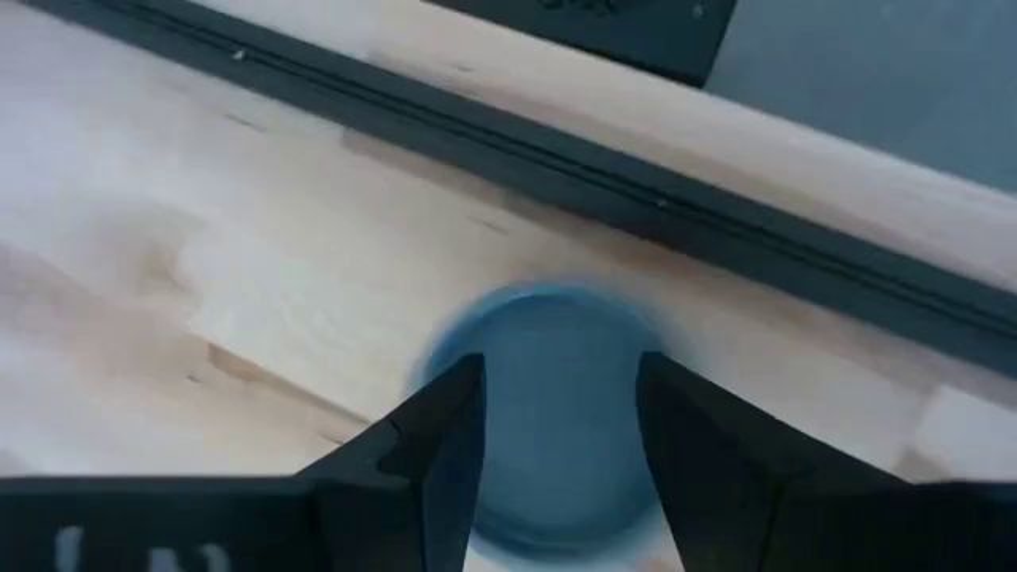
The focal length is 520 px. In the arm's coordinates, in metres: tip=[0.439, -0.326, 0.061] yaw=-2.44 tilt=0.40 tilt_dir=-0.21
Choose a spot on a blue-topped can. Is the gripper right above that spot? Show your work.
Blue-topped can: pixel (547, 415)
Going straight down, the gripper lands at: (571, 365)
Error right in the image ≈ -0.006 m
Error up in the image ≈ -0.013 m
Image right, in the arm's axes = (cos(yaw), sin(yaw)) = (cos(-2.44), sin(-2.44)) = (-0.764, -0.645)
Image up, in the arm's axes = (-sin(yaw), cos(yaw)) = (0.645, -0.764)
Move = error right * image right + error up * image up = -0.006 * (-0.764, -0.645) + (-0.013) * (0.645, -0.764) = (-0.004, 0.014) m
Goal = tip + move = (0.439, -0.326) + (-0.004, 0.014) = (0.435, -0.312) m
Length of the move = sqrt((-0.004)^2 + 0.014^2) = 0.015 m
Lined up (within 0.02 m)? 0.015 < 0.02, so yes
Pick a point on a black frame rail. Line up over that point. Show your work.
Black frame rail: pixel (638, 175)
Going straight down, the gripper lands at: (571, 365)
Error right in the image ≈ 0.014 m
Error up in the image ≈ 0.050 m
Image right, in the arm's axes = (cos(yaw), sin(yaw)) = (cos(-2.44), sin(-2.44)) = (-0.764, -0.645)
Image up, in the arm's axes = (-sin(yaw), cos(yaw)) = (0.645, -0.764)
Move = error right * image right + error up * image up = 0.014 * (-0.764, -0.645) + 0.050 * (0.645, -0.764) = (0.022, -0.047) m
Goal = tip + move = (0.439, -0.326) + (0.022, -0.047) = (0.461, -0.373) m
Length of the move = sqrt(0.022^2 + (-0.047)^2) = 0.052 m
Lined up already (within 0.02 m)? 0.052 >= 0.02, so no
